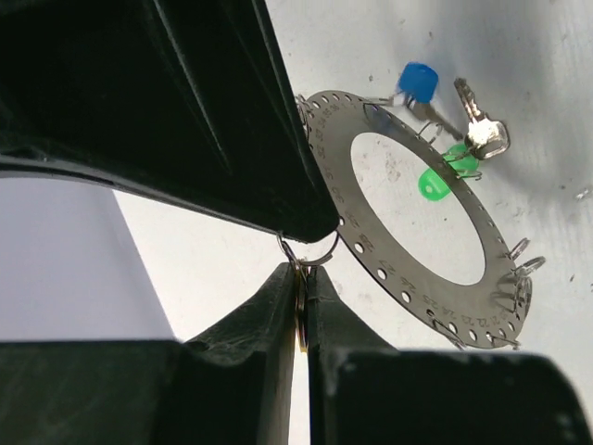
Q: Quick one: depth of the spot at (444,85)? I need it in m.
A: 0.250 metres
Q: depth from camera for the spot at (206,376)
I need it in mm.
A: 41 millimetres
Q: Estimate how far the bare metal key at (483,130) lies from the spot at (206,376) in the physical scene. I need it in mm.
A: 244 millimetres
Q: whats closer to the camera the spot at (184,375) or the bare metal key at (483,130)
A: the spot at (184,375)
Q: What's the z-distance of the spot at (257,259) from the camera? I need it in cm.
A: 44.6 centimetres
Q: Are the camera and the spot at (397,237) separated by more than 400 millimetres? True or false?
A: false
